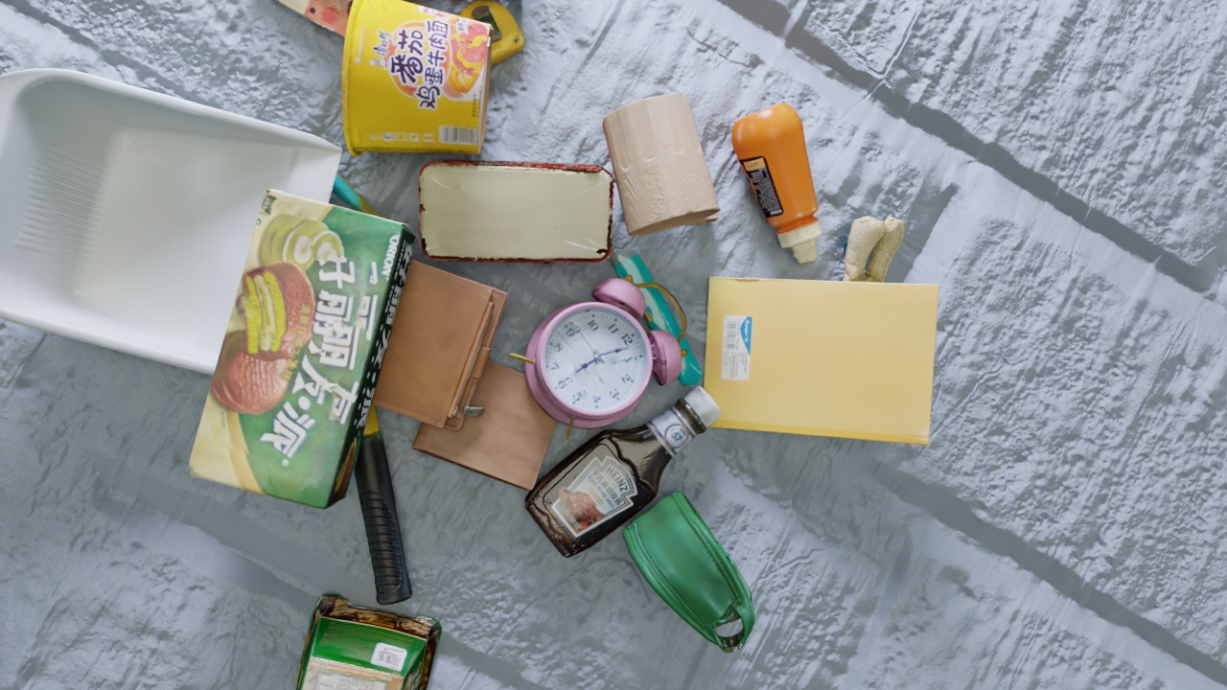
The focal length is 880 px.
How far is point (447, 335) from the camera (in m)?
0.745
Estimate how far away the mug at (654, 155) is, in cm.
78.8
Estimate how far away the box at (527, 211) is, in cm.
77.4
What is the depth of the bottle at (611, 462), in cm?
80.9
